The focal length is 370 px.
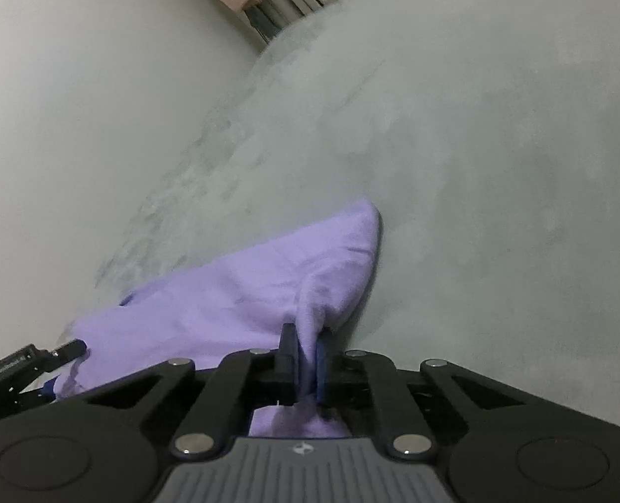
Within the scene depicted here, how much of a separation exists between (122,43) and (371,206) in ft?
5.71

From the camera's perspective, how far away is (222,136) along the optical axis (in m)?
0.62

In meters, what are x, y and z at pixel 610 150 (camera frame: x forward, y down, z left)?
(0.114, -0.042, -0.128)

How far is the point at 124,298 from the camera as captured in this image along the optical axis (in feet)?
1.23

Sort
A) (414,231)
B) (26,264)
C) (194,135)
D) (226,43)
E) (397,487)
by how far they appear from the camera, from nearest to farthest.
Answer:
(397,487) < (414,231) < (26,264) < (194,135) < (226,43)

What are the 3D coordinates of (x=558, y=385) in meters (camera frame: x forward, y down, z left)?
(0.085, 0.039, -0.072)

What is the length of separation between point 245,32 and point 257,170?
216.2cm

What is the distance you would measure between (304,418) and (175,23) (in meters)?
2.11

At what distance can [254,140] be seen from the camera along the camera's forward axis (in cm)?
45.9

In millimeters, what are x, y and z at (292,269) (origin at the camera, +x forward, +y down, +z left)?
(180, 9, 9)

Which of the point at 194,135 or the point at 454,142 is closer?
the point at 454,142

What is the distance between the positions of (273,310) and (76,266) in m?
1.19

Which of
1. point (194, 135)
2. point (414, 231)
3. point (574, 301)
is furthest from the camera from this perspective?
point (194, 135)

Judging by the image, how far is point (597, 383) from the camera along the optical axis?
7.6cm

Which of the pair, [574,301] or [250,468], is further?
[574,301]

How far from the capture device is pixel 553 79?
16.2cm

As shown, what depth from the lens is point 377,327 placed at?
0.15m

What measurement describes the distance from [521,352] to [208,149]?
2.059 feet

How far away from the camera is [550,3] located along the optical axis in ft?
0.70

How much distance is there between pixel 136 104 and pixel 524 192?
63.44 inches

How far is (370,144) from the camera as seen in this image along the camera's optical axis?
0.25 m

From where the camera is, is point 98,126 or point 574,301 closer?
point 574,301

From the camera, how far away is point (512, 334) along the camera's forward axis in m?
0.11
